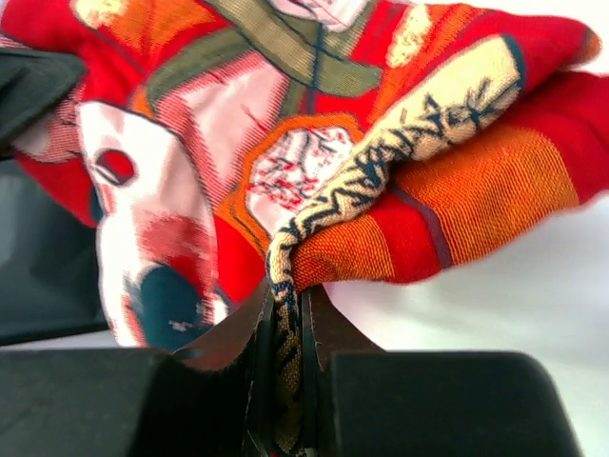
Which is at a greater distance from the camera, the spot at (3, 140) or the spot at (347, 194)?
Answer: The spot at (3, 140)
Quick one: the spot at (426, 227) nearer the lens than the spot at (107, 90)? Write 1 for yes and 0 for no.
Answer: 1
The spot at (445, 299) is how far from the camera? A rough figure will do.
Answer: 14in
How far away does the spot at (396, 137) sit from the point where this was shot? A rough figure will do.
Answer: 5in
what is distance of the spot at (284, 257) to the camera
A rough figure will do.
Answer: 5in
